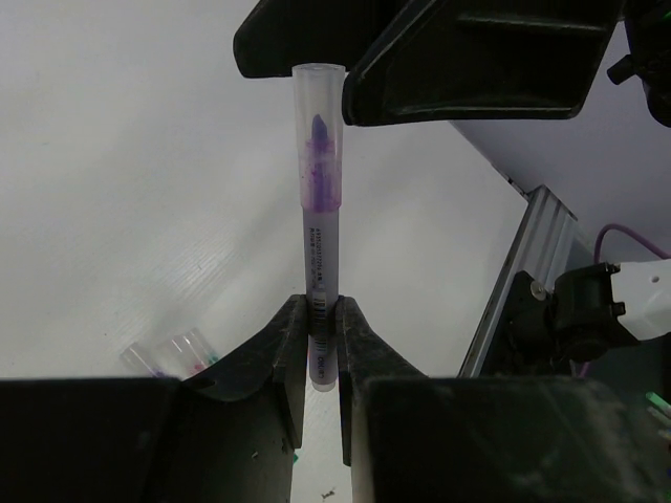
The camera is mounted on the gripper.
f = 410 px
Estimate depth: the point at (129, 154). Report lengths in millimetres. It's about 377 millimetres away.
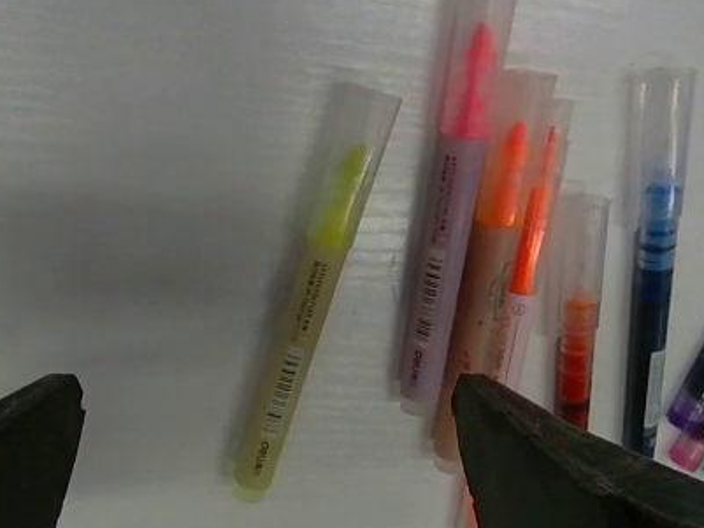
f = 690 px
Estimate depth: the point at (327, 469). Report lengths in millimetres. It's about 209 millimetres away.
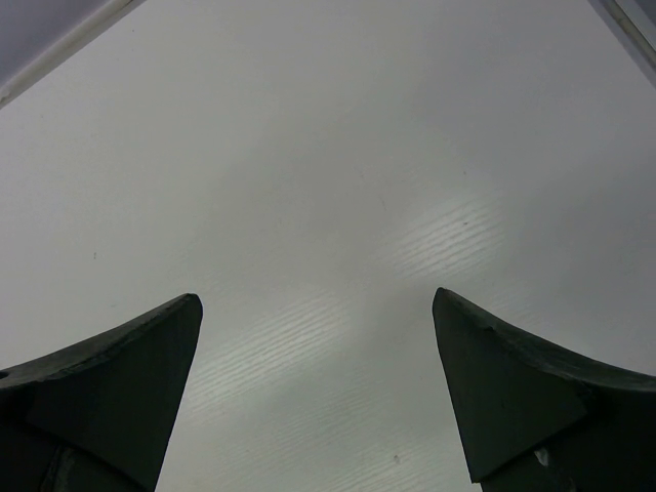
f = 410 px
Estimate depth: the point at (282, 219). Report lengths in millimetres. It's about 329 millimetres away.
